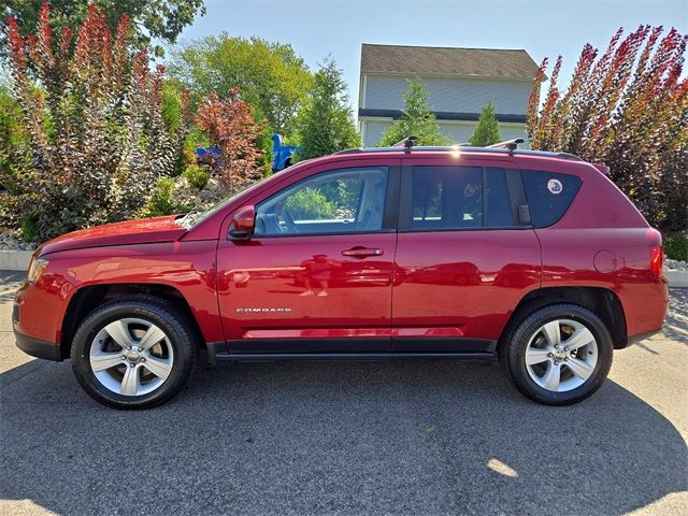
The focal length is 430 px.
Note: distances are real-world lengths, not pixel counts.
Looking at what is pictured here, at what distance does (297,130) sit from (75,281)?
7.00 m

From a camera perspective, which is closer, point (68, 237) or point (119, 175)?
point (68, 237)

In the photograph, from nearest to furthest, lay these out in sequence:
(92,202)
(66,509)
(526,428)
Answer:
(66,509) → (526,428) → (92,202)

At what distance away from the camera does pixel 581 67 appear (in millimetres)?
7727

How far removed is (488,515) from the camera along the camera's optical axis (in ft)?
6.97

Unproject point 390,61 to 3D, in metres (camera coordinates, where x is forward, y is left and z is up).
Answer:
(23.31, -2.54, 10.67)

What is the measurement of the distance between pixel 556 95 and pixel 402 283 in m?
6.95

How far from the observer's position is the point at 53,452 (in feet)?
8.29

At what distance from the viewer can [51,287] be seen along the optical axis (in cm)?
295

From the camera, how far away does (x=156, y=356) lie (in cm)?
306

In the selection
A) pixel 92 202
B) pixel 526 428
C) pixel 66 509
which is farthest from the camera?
pixel 92 202

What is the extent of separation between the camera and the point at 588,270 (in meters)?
3.04

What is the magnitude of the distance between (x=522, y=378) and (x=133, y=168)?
6936 millimetres

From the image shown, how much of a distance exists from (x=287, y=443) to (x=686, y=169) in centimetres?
868

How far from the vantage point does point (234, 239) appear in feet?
9.68

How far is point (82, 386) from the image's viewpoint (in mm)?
2994

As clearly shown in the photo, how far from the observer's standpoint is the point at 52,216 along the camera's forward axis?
7059mm

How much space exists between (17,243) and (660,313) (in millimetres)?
8978

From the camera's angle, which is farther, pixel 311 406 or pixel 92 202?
pixel 92 202

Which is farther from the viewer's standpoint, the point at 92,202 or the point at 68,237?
the point at 92,202

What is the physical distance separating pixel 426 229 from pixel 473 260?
1.29ft

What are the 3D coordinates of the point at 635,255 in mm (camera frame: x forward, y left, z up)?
(3055, -2081, 19)

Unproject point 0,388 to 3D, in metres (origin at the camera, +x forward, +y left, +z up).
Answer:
(3.25, 2.61, -0.99)
